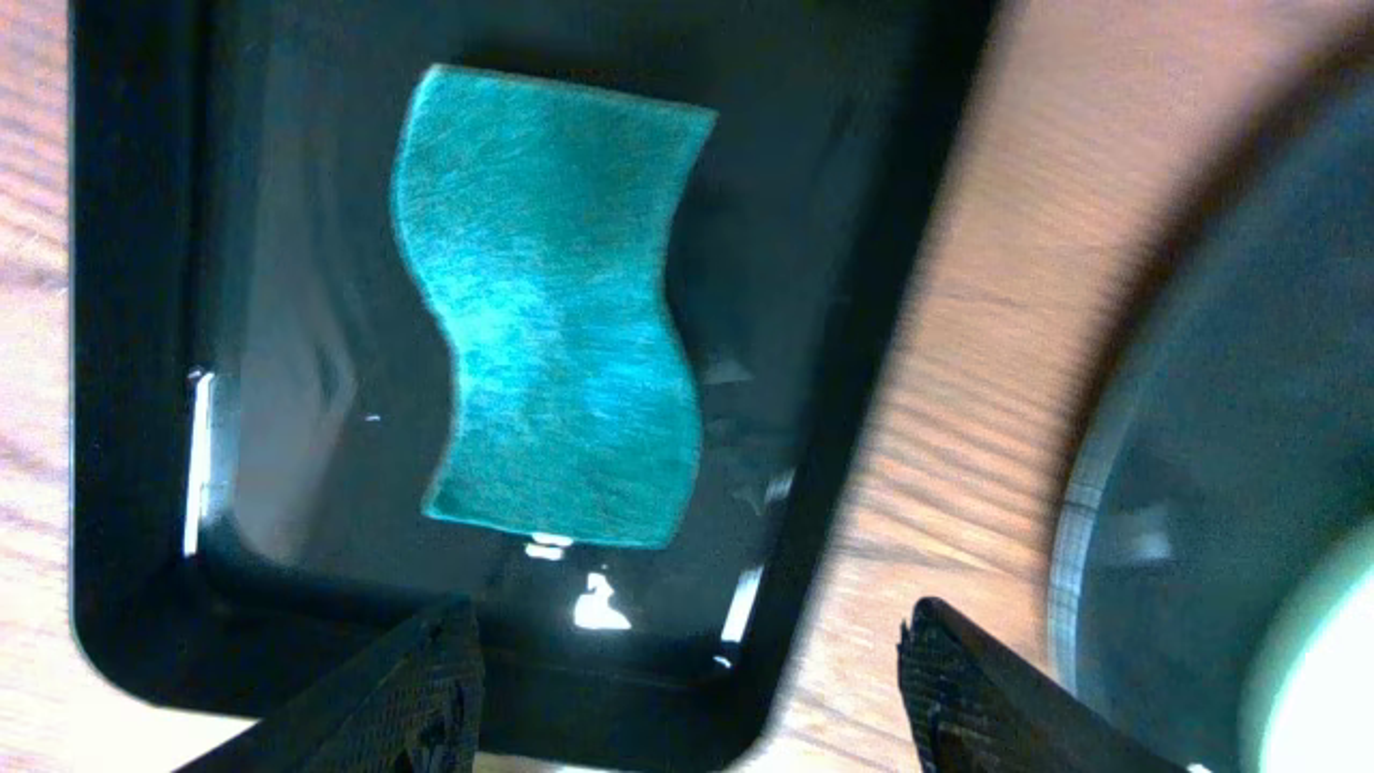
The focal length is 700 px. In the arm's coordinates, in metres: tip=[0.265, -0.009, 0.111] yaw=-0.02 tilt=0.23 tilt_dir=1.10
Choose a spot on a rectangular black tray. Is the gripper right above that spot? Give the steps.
Rectangular black tray: at (260, 550)
Going straight down, the gripper lands at: (654, 428)
Gap right in the picture ≈ -0.120 m
Gap up in the picture ≈ -0.046 m
Picture right, in the arm's axes = (cos(yaw), sin(yaw)) = (cos(-0.02), sin(-0.02)) = (1.000, -0.020)
Picture up, in the arm's axes = (-sin(yaw), cos(yaw)) = (0.020, 1.000)
Move = gap right × picture right + gap up × picture up = -0.120 × (1.000, -0.020) + (-0.046) × (0.020, 1.000) = (-0.121, -0.044) m
New position = tip + move = (0.265, -0.009) + (-0.121, -0.044) = (0.144, -0.053) m
Length of the move = √((-0.121)² + (-0.044)²) = 0.129 m
Lined up (within 0.02 m)? 0.129 ≥ 0.02, so no
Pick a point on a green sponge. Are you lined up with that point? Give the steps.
Green sponge: at (542, 172)
Going straight down, the gripper lands at: (654, 428)
Gap right in the picture ≈ -0.026 m
Gap up in the picture ≈ 0.063 m
Picture right, in the arm's axes = (cos(yaw), sin(yaw)) = (cos(-0.02), sin(-0.02)) = (1.000, -0.020)
Picture up, in the arm's axes = (-sin(yaw), cos(yaw)) = (0.020, 1.000)
Move = gap right × picture right + gap up × picture up = -0.026 × (1.000, -0.020) + 0.063 × (0.020, 1.000) = (-0.025, 0.064) m
New position = tip + move = (0.265, -0.009) + (-0.025, 0.064) = (0.240, 0.055) m
Length of the move = √((-0.025)² + 0.064²) = 0.069 m
Lined up (within 0.02 m)? 0.069 ≥ 0.02, so no
